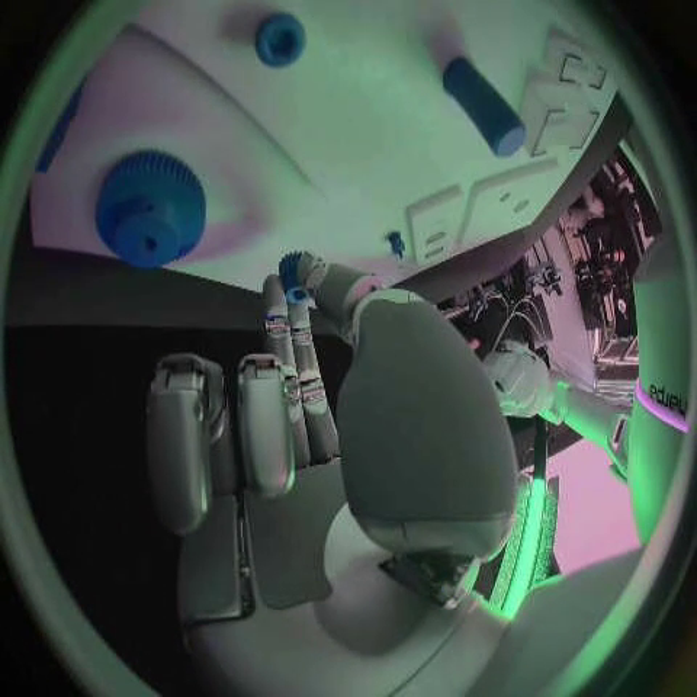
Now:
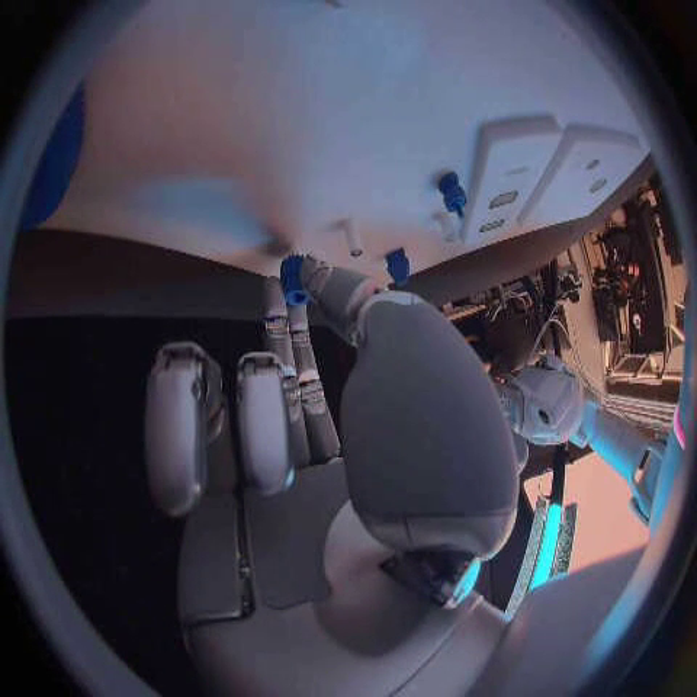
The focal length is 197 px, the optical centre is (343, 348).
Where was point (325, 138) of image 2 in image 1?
[321, 233]
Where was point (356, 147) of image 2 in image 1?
[336, 233]
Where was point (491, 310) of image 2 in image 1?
[475, 310]
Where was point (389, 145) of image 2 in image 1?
[354, 229]
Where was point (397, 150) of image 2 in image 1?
[358, 230]
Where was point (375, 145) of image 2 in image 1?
[346, 231]
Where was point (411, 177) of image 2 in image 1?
[369, 239]
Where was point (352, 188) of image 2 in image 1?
[335, 250]
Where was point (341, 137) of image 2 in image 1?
[329, 231]
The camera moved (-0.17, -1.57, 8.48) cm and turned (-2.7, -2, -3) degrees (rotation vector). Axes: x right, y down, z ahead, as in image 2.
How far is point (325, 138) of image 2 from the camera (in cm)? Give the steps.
In image 1: (321, 233)
Lens distortion: too large to triangulate
Estimated depth ≈ 6.1 cm
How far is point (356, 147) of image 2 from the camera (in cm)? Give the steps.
In image 1: (336, 233)
Lens distortion: too large to triangulate
Estimated depth ≈ 6.8 cm
